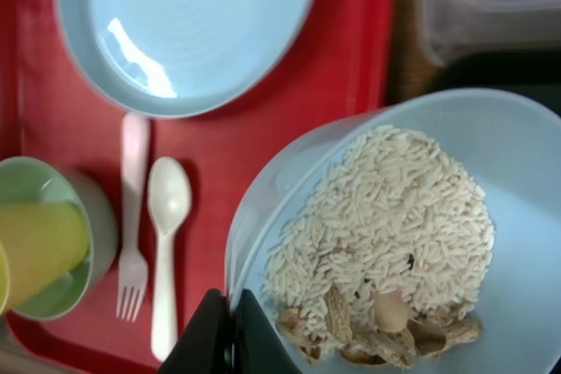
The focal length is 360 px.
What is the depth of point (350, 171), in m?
0.129
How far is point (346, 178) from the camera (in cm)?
13.0
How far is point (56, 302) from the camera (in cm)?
27.4
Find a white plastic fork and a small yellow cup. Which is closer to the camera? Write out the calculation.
White plastic fork: pixel (134, 124), depth ~ 26.3 cm
Small yellow cup: pixel (1, 248), depth ~ 20.9 cm
Comparison: 20.9 < 26.3
Closer: small yellow cup
